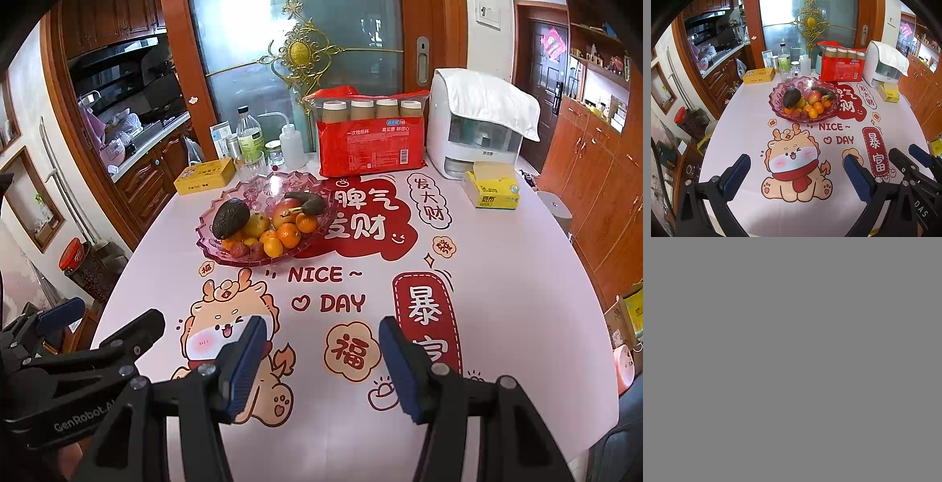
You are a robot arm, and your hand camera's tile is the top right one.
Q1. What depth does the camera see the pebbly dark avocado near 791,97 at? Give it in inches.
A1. Approximately 14 inches

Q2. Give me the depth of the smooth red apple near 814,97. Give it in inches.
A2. Approximately 16 inches

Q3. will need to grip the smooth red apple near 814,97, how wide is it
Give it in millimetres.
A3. Approximately 60 millimetres

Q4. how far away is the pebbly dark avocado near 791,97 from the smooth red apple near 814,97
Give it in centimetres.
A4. Approximately 11 centimetres

